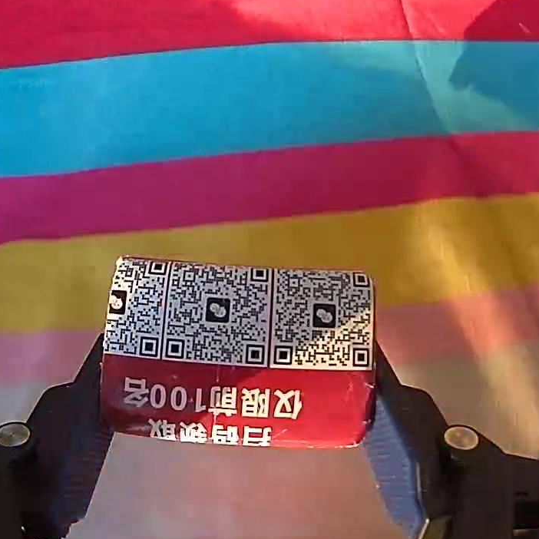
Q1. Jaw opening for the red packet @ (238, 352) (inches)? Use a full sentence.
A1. The width across the red packet @ (238, 352) works out to 1.5 in.

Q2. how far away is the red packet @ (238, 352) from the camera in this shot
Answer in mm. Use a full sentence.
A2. The distance between the lens and the red packet @ (238, 352) is 95 mm.

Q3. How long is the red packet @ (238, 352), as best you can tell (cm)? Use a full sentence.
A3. In real life, the red packet @ (238, 352) is about 5.8 cm long.

